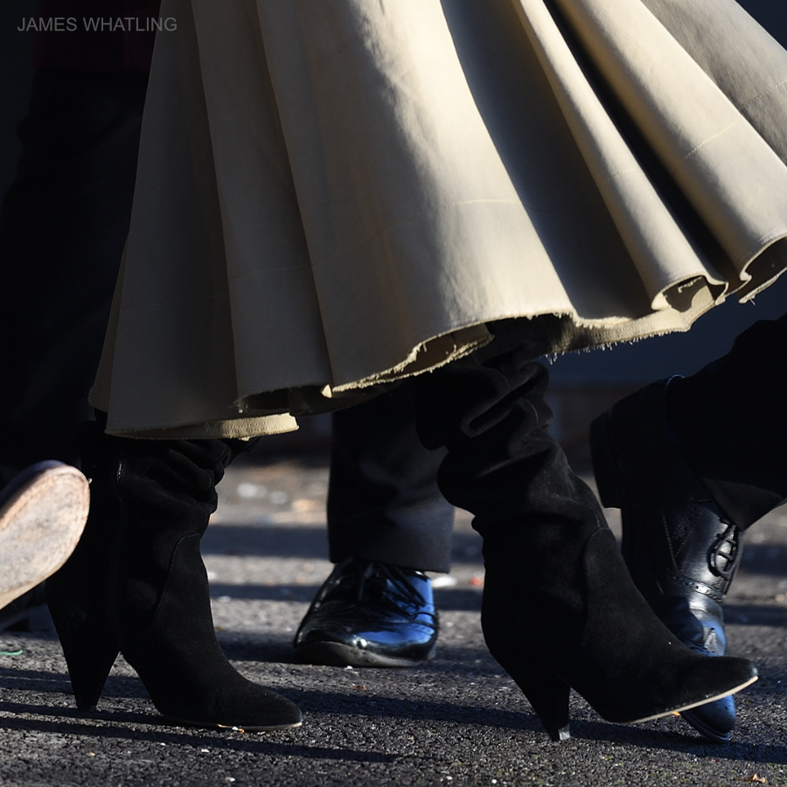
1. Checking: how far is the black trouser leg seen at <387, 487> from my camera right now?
Maybe 1.682 metres.
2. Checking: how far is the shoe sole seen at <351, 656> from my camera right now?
Maybe 1.558 metres.
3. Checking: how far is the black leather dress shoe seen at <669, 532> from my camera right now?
Maybe 1.370 metres.
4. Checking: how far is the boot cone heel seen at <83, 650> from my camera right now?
Maybe 1.274 metres.
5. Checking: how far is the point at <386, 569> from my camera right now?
Maybe 1.665 metres.
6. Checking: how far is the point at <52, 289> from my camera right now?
Maybe 1.666 metres.
